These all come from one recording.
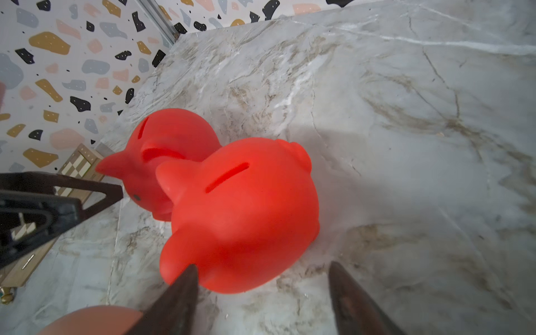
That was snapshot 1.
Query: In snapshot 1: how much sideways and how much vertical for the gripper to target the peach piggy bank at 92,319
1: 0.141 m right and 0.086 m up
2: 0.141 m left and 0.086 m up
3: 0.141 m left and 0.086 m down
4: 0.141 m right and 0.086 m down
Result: 3
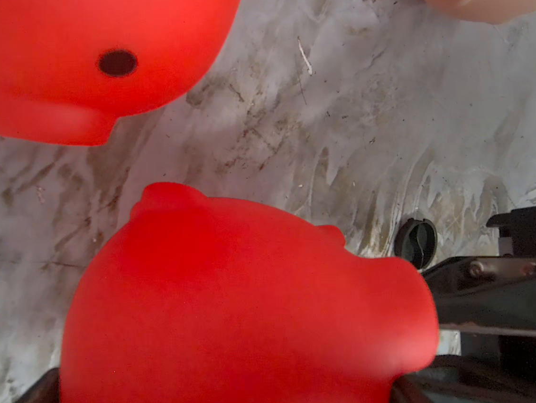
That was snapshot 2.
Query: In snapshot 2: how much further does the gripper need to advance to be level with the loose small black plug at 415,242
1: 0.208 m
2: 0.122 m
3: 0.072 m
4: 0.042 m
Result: 2
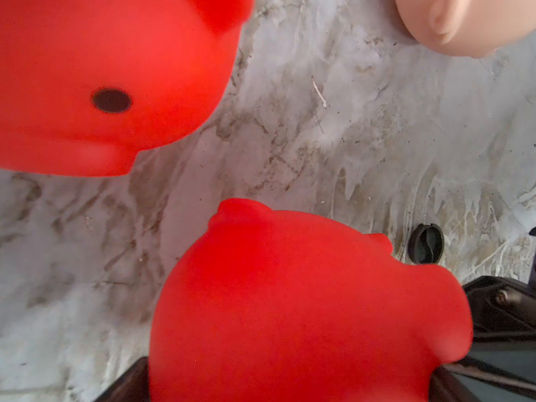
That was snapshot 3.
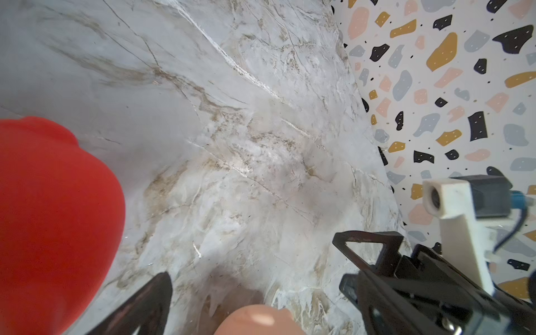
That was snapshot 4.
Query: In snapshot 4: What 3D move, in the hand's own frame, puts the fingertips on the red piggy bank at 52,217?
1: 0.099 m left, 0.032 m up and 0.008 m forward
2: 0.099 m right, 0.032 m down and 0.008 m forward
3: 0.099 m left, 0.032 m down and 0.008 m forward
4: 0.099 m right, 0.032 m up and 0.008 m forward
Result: 1
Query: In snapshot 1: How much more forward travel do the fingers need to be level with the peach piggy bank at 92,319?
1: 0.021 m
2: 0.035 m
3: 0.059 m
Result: 1
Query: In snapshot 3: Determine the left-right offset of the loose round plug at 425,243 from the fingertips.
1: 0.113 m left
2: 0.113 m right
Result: 2
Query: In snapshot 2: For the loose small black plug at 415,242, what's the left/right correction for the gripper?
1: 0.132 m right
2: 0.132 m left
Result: 1
